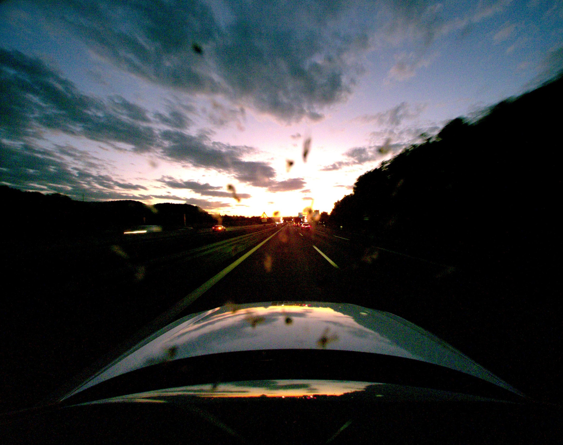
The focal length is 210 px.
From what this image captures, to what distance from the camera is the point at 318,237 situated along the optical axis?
68.2ft

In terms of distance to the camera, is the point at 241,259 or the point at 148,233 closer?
the point at 241,259

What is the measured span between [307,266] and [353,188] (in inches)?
2237

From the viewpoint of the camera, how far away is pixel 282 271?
6.52 m

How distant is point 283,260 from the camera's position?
8474 millimetres

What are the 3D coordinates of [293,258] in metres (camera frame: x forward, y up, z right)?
(8.88, -1.56, 0.34)

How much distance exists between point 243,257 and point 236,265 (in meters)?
1.78

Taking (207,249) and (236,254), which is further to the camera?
(236,254)

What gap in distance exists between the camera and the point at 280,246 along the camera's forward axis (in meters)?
13.6

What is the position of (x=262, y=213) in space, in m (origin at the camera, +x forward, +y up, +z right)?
(30.20, 1.03, -3.24)

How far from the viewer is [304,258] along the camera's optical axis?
29.4 ft

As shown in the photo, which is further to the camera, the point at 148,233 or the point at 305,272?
the point at 148,233

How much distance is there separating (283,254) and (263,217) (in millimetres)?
20462

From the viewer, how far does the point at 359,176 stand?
59.7 metres

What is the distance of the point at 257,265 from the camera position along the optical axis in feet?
24.8

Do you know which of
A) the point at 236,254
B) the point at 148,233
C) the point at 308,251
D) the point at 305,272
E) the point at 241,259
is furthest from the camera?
the point at 148,233

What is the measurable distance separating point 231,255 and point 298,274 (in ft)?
16.0

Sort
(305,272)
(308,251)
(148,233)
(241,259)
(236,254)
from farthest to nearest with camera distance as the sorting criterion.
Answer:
1. (148,233)
2. (308,251)
3. (236,254)
4. (241,259)
5. (305,272)

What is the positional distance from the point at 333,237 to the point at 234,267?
16.0 metres

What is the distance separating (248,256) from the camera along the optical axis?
31.2 feet

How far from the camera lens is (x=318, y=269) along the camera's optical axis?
6.70 metres

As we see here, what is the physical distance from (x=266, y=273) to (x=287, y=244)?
8475 millimetres

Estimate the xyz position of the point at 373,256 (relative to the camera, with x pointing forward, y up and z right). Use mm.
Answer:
(9148, -1507, 3840)
